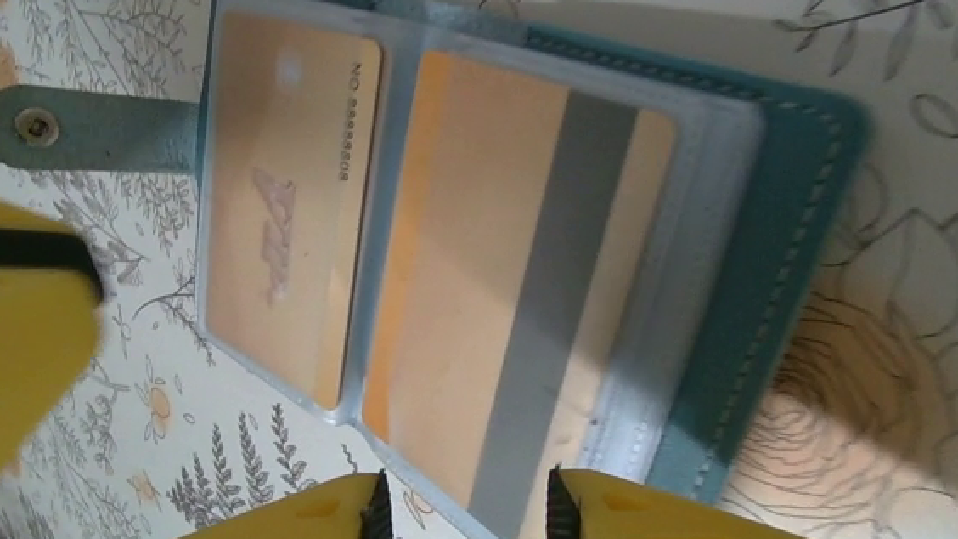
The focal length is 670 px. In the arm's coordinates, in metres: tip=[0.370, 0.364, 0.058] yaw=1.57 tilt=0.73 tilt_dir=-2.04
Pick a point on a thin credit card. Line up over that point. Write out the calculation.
Thin credit card: at (296, 85)
Going straight down, the gripper lands at: (567, 435)
Error right in the image ≈ -0.068 m
Error up in the image ≈ 0.064 m
Image right, in the arm's axes = (cos(yaw), sin(yaw)) = (cos(1.57), sin(1.57)) = (0.001, 1.000)
Image up, in the arm's axes = (-sin(yaw), cos(yaw)) = (-1.000, 0.001)
Move = error right × image right + error up × image up = -0.068 × (0.001, 1.000) + 0.064 × (-1.000, 0.001) = (-0.064, -0.068) m
Target = tip + move = (0.370, 0.364) + (-0.064, -0.068) = (0.306, 0.296) m
Length of the move = √((-0.064)² + (-0.068)²) = 0.093 m
Lined up to begin with (within 0.02 m)? 0.093 ≥ 0.02, so no
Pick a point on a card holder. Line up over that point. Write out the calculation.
Card holder: at (515, 249)
Going straight down, the gripper lands at: (567, 435)
Error right in the image ≈ -0.010 m
Error up in the image ≈ 0.031 m
Image right, in the arm's axes = (cos(yaw), sin(yaw)) = (cos(1.57), sin(1.57)) = (0.001, 1.000)
Image up, in the arm's axes = (-sin(yaw), cos(yaw)) = (-1.000, 0.001)
Move = error right × image right + error up × image up = -0.010 × (0.001, 1.000) + 0.031 × (-1.000, 0.001) = (-0.031, -0.010) m
Target = tip + move = (0.370, 0.364) + (-0.031, -0.010) = (0.339, 0.354) m
Length of the move = √((-0.031)² + (-0.010)²) = 0.033 m
Lined up to begin with (within 0.02 m)? 0.033 ≥ 0.02, so no
